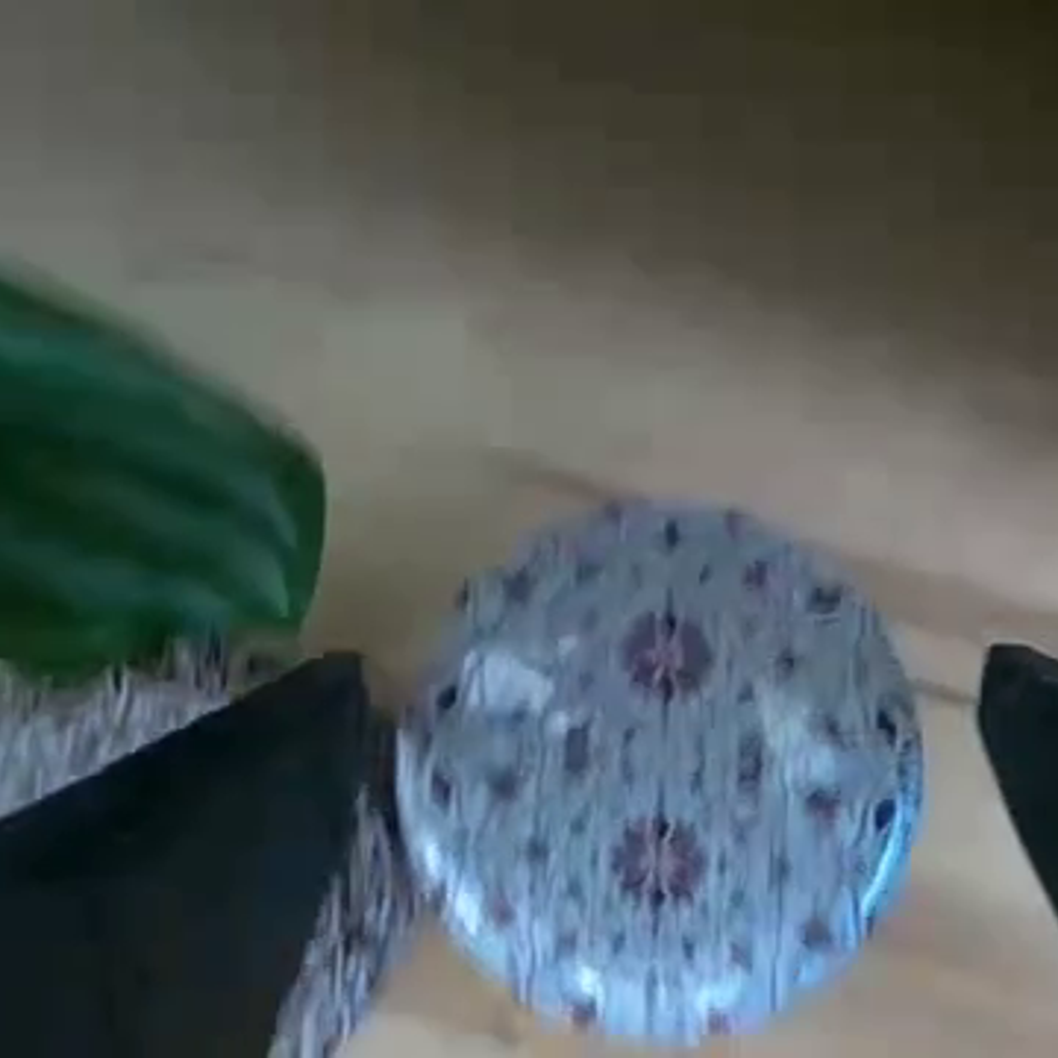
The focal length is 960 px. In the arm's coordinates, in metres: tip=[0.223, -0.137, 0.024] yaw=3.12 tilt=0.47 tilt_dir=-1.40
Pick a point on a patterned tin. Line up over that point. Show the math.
Patterned tin: at (659, 736)
Where the gripper would land: (695, 687)
Gap right in the picture ≈ -0.004 m
Gap up in the picture ≈ -0.005 m
Picture right, in the arm's axes = (cos(yaw), sin(yaw)) = (cos(3.12), sin(3.12)) = (-1.000, 0.022)
Picture up, in the arm's axes = (-sin(yaw), cos(yaw)) = (-0.022, -1.000)
Move = gap right * picture right + gap up * picture up = -0.004 * (-1.000, 0.022) + (-0.005) * (-0.022, -1.000) = (0.004, 0.005) m
Goal = tip + move = (0.223, -0.137) + (0.004, 0.005) = (0.227, -0.132) m
Length of the move = sqrt(0.004^2 + 0.005^2) = 0.006 m
Already lined up (within 0.02 m)? 0.006 < 0.02, so yes
